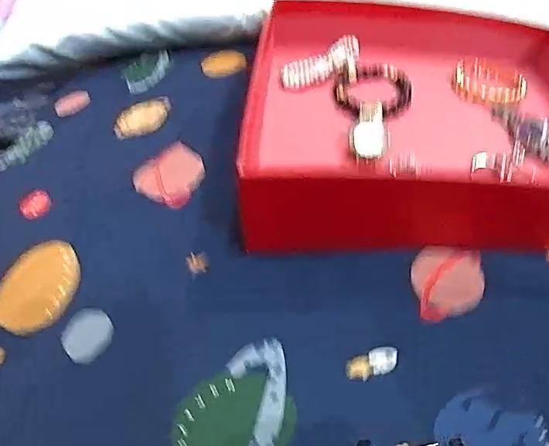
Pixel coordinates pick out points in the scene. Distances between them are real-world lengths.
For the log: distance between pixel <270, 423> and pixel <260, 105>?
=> 17.8 centimetres
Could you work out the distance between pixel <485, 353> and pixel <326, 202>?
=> 9.2 centimetres
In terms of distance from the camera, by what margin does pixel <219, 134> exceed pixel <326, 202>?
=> 9.9 centimetres
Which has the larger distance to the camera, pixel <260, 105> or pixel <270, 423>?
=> pixel <260, 105>
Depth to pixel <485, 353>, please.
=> 17.8 centimetres
